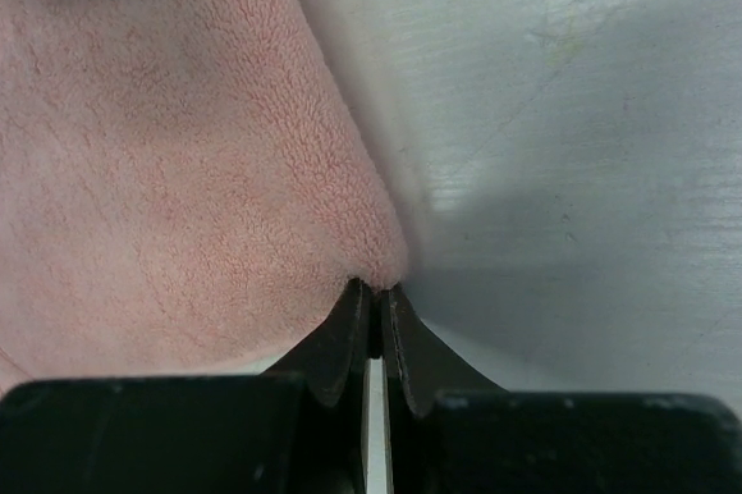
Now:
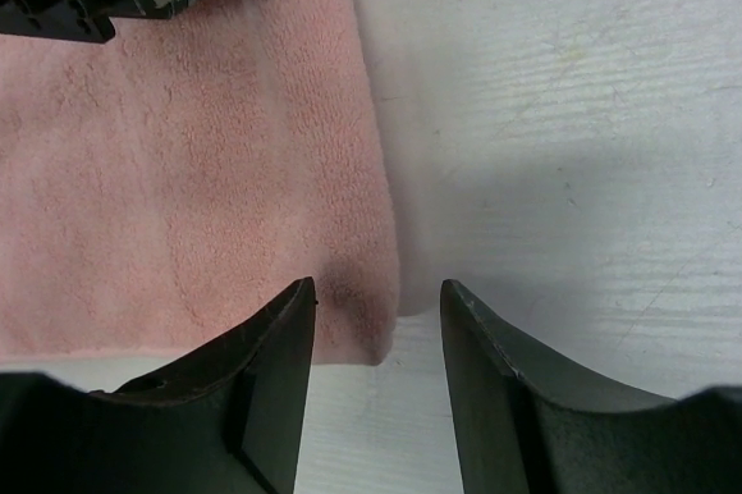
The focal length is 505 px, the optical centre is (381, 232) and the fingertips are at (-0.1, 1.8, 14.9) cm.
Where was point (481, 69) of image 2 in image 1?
[451, 72]
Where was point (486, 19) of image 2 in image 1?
[453, 5]
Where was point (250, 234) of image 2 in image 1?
[214, 252]
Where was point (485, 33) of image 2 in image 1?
[453, 25]
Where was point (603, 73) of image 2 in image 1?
[611, 69]
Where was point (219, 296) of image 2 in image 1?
[207, 319]
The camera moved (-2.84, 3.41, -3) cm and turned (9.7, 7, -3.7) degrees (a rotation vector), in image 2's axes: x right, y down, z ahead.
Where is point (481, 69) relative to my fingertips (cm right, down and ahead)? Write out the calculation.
Match in image 1: (451, 72)
Lens distortion: small
Corrected for the turn = (451, 72) rotated by (-9.7, -7, 3.7) degrees = (394, 166)
Disparity in y = 166 − 69 = 97 px
Pixels from centre = 166 − 232 = -66 px
Depth = (focal length × move down − pixels from centre × move ahead) / disparity = (505 × 3.41 − (-66) × (-3)) / 97 = (1722.05 − 198) / 97 = 1524.05 / 97 = 15.7 cm
Right of the camera = (x − centre x) × depth / focal length = (481 − 381) × 15.7 / 505 = 3.1 cm
Down from the camera = (y − centre y) × depth / focal length = (69 − 232) × 15.7 / 505 = -5.1 cm
Offset = (right, down, depth) − fingertips = (3.1, -5.1, 15.7) − (-0.1, 1.8, 14.9) = (3.2, -6.9, 0.8) cm
Between the fingers? no
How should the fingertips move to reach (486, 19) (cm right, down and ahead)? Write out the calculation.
Match in image 1: (453, 5)
Lens distortion: small
Corrected for the turn = (453, 5) rotated by (-9.7, -7, 3.7) degrees = (399, 106)
Disparity in x = 399 − 486 = -87 px
Pixels from centre = 399 − 381 = 18 px
Depth = (focal length × move right − pixels from centre × move ahead) / disparity = (505 × (-2.84) − 18 × (-3)) / (-87) = (-1434.2 − (-54)) / (-87) = -1380.2 / (-87) = 15.9 cm
Right of the camera = (x − centre x) × depth / focal length = (486 − 381) × 15.9 / 505 = 3.3 cm
Down from the camera = (y − centre y) × depth / focal length = (19 − 232) × 15.9 / 505 = -6.7 cm
Offset = (right, down, depth) − fingertips = (3.3, -6.7, 15.9) − (-0.1, 1.8, 14.9) = (3.4, -8.5, 1.0) cm
Between the fingers? no
